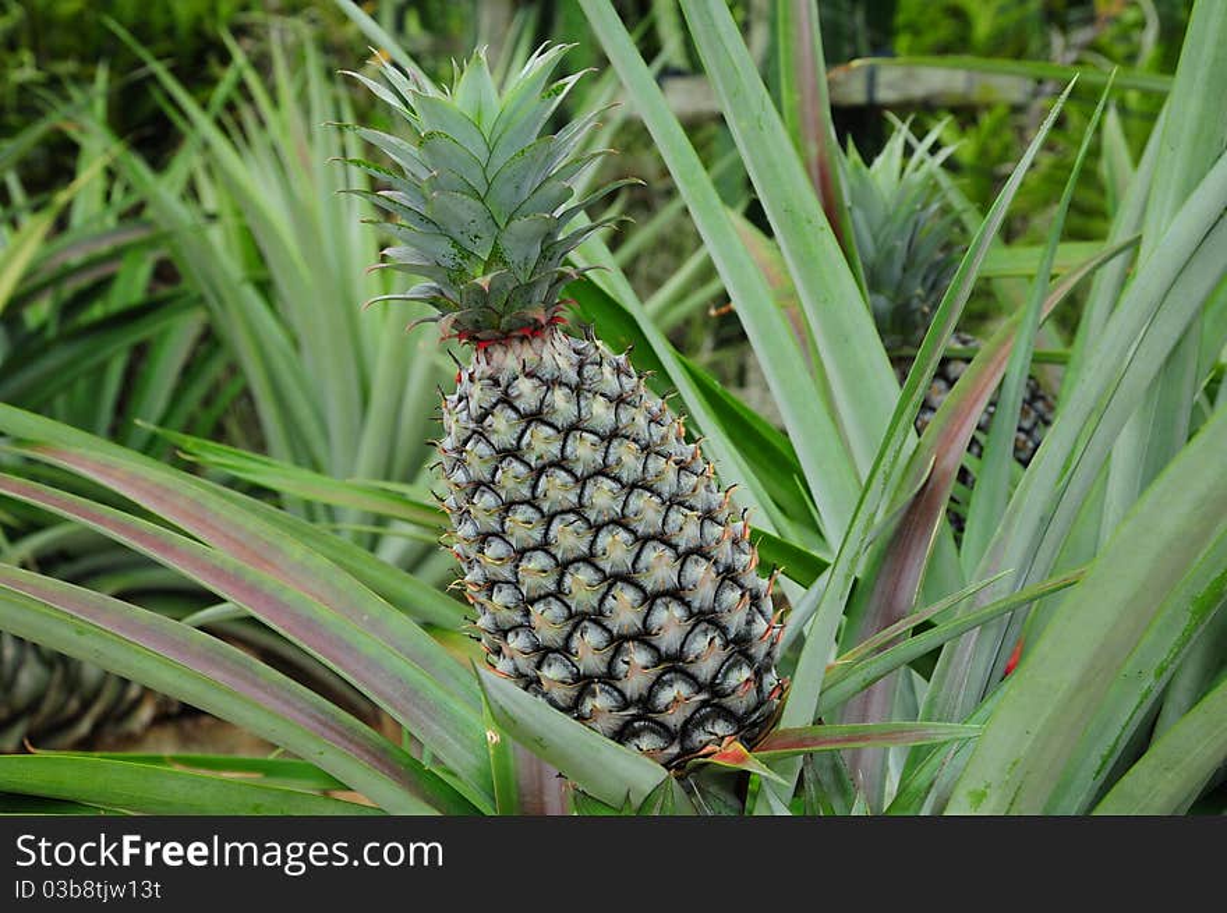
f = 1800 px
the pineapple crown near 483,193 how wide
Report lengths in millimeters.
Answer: 120
